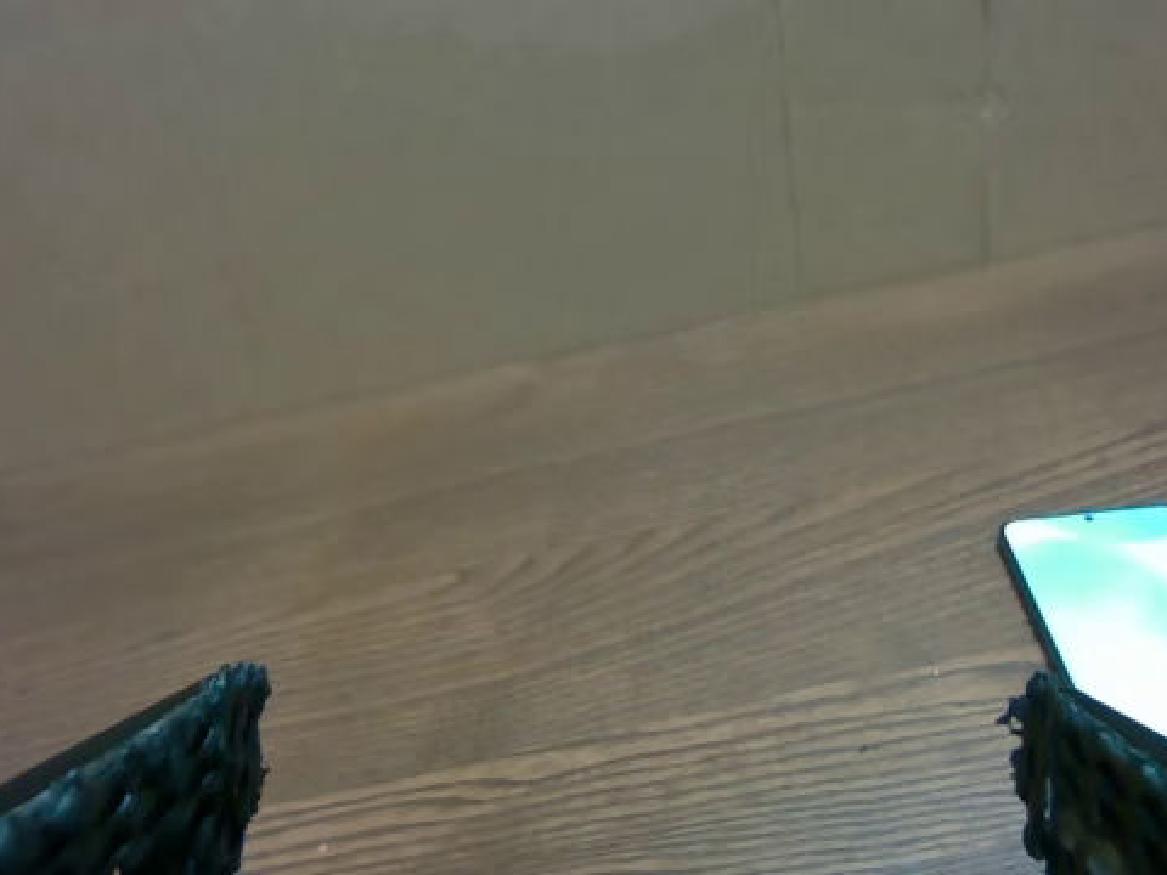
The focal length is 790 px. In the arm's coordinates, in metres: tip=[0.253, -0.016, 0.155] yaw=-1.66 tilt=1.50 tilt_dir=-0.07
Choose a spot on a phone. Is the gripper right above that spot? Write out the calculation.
Phone: at (1165, 642)
Where the gripper would land: below the image
Gap right in the image ~ 0.157 m
Gap up in the image ~ 0.139 m
Image right, in the arm's axes = (cos(yaw), sin(yaw)) = (cos(-1.66), sin(-1.66)) = (-0.089, -0.996)
Image up, in the arm's axes = (-sin(yaw), cos(yaw)) = (0.996, -0.089)
Move = gap right * image right + gap up * image up = 0.157 * (-0.089, -0.996) + 0.139 * (0.996, -0.089) = (0.124, -0.169) m
New position = tip + move = (0.253, -0.016) + (0.124, -0.169) = (0.377, -0.185) m
Distance to move = sqrt(0.124**2 + (-0.169)**2) = 0.210 m
Lined up (within 0.02 m)? 0.210 >= 0.02, so no
